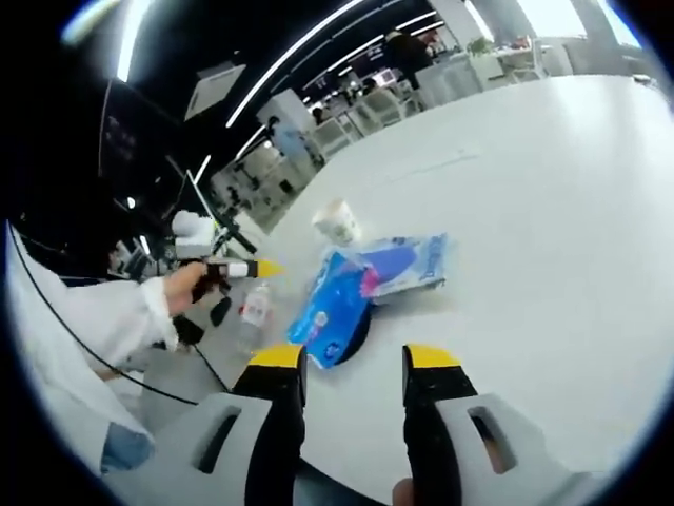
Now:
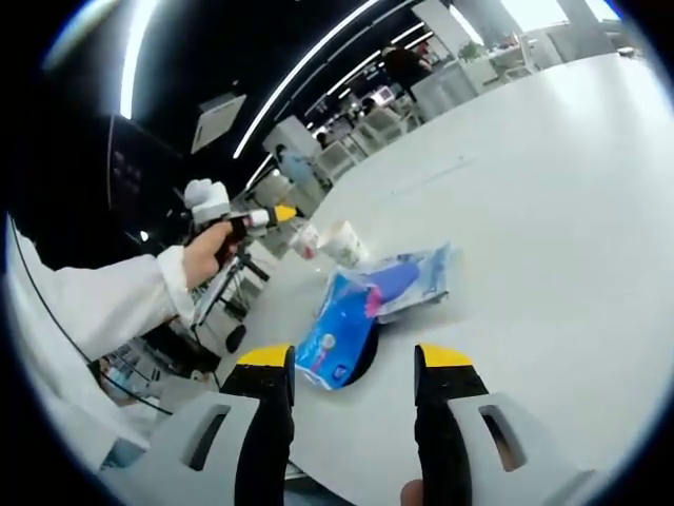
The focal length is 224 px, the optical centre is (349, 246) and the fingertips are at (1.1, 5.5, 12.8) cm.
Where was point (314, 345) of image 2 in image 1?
[307, 322]
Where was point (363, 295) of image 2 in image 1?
[359, 274]
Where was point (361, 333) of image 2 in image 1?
[355, 313]
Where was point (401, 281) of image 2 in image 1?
[397, 264]
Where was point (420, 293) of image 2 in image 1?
[417, 278]
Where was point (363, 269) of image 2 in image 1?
[358, 248]
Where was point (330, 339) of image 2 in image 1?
[323, 317]
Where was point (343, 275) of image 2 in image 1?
[340, 254]
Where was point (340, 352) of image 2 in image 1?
[333, 330]
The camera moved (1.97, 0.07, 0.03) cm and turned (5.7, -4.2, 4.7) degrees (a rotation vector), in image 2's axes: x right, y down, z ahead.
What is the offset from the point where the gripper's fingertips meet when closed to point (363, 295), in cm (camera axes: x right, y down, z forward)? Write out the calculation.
Match in image 1: (359, 274)
Lens distortion: small
Without the rotation = (359, 274) rotated by (-5.7, 4.2, -4.7) degrees = (379, 296)
Shift in x = 379 - 363 = 16 px
Pixels from centre = 379 - 349 = 30 px
Depth = (focal length * move right - pixels from centre * move ahead) / shift = (224 * 1.97 - 30 * 0.03) / 16 = (441.28 - 0.9) / 16 = 440.38 / 16 = 27.5 cm
Right of the camera = (x - centre x) * depth / focal length = (363 - 349) * 27.5 / 224 = 1.7 cm
Down from the camera = (y - centre y) * depth / focal length = (295 - 246) * 27.5 / 224 = 6.0 cm
From the fingertips = (right, down, depth) - fingertips = (1.7, 6.0, 27.5) - (1.1, 5.5, 12.8) = (0.6, 0.5, 14.7) cm
Between the fingers? no
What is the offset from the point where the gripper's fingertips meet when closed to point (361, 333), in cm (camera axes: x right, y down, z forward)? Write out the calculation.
Match in image 1: (355, 313)
Lens distortion: small
Without the rotation = (355, 313) rotated by (-5.7, 4.2, -4.7) degrees = (379, 337)
Shift in x = 379 - 361 = 18 px
Pixels from centre = 379 - 349 = 30 px
Depth = (focal length * move right - pixels from centre * move ahead) / shift = (224 * 1.97 - 30 * 0.03) / 18 = (441.28 - 0.9) / 18 = 440.38 / 18 = 24.5 cm
Right of the camera: about 1.4 cm
Down from the camera: about 10.1 cm
From the fingertips = (right, down, depth) - fingertips = (1.4, 10.1, 24.5) - (1.1, 5.5, 12.8) = (0.3, 4.6, 11.7) cm
Between the fingers? no
